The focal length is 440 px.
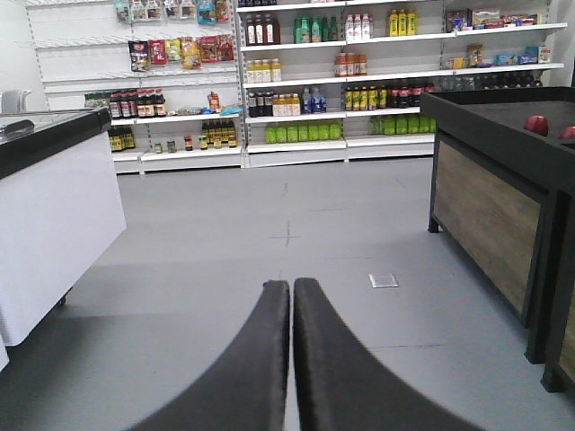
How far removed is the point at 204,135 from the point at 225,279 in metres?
2.251

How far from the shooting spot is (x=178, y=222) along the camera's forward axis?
112.94 inches

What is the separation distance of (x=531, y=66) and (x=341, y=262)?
278.6cm

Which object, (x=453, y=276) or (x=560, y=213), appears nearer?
(x=560, y=213)

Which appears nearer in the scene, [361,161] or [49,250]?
[49,250]

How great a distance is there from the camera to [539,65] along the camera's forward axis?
379.9cm

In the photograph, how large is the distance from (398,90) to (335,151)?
2.526 feet

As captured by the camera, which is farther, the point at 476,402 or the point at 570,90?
the point at 570,90

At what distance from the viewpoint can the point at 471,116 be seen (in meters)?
1.632

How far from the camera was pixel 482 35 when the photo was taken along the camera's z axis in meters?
3.970

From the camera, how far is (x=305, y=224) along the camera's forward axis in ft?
8.819

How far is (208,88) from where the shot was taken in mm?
4166

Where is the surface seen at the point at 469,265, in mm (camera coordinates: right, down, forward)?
(862, 298, 2096)

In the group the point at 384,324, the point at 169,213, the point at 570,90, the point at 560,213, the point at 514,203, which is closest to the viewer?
the point at 560,213

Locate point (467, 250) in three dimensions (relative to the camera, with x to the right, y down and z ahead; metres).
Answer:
(0.797, 0.211, 1.957)

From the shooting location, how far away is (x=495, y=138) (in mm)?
1451

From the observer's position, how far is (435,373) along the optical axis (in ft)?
4.751

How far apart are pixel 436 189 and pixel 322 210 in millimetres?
796

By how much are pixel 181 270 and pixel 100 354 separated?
0.636m

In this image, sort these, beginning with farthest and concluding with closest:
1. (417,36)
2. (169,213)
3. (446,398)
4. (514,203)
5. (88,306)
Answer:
1. (417,36)
2. (169,213)
3. (88,306)
4. (514,203)
5. (446,398)

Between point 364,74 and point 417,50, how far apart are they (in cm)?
54.2

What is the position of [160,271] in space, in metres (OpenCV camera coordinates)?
(-0.628, 0.350, 2.238)

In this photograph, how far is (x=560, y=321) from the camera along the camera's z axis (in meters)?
1.270
